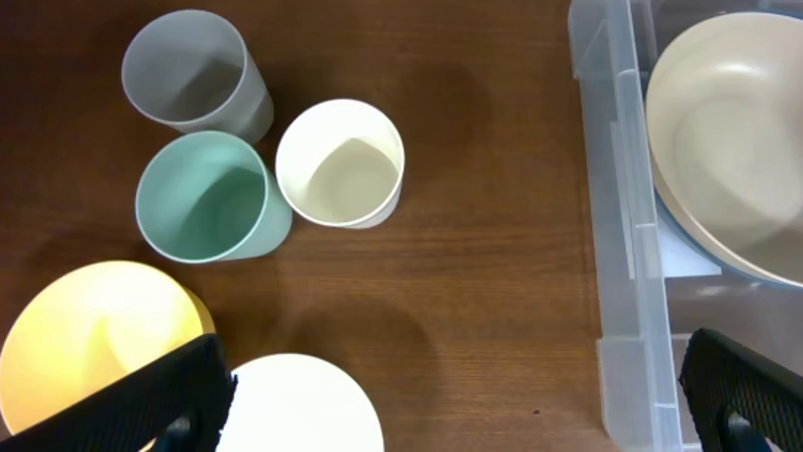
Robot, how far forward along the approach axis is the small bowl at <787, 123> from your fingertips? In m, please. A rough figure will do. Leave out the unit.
0.27
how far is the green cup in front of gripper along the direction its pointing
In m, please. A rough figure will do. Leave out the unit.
0.23
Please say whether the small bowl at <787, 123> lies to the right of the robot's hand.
Yes.
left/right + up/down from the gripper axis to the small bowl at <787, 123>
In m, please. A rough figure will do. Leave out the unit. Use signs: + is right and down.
(0.25, 0.04)
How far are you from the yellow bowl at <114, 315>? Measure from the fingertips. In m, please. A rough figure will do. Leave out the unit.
0.34
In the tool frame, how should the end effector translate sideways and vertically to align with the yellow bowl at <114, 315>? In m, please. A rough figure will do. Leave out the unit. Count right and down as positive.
(-0.24, 0.15)
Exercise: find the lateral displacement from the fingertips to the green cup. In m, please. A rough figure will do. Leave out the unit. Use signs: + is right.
-0.18
